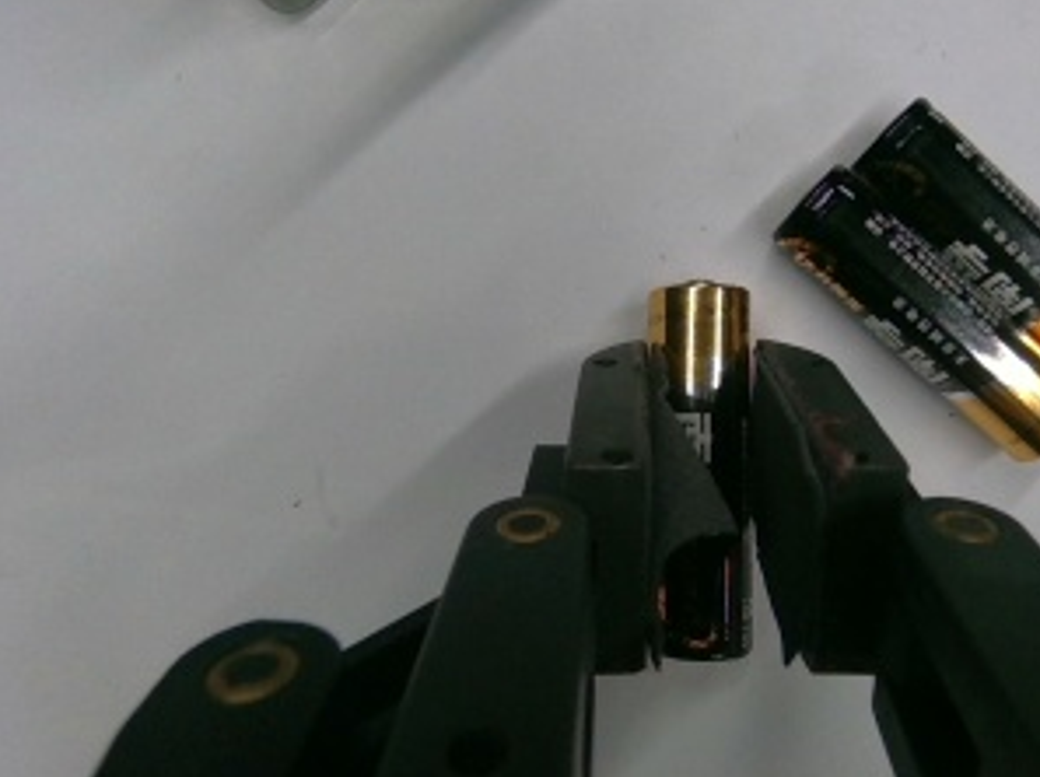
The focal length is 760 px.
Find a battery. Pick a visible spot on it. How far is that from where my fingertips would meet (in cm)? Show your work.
Where the fingertips would meet: at (692, 422), depth ≈ 11.4 cm
Battery: at (940, 323), depth ≈ 10.3 cm
Ahead = object depth − fingertip depth = 10.3 − 11.4 = -1.1 cm
Right of the fingertips ≈ 3.3 cm
Down from the fingertips ≈ -1.4 cm
Distance = √(ahead² + right² + down²) = √((-1.1)² + 3.3² + (-1.4)²) = 3.7 cm
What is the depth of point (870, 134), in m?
0.117
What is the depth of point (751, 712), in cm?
10.7
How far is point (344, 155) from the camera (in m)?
0.112
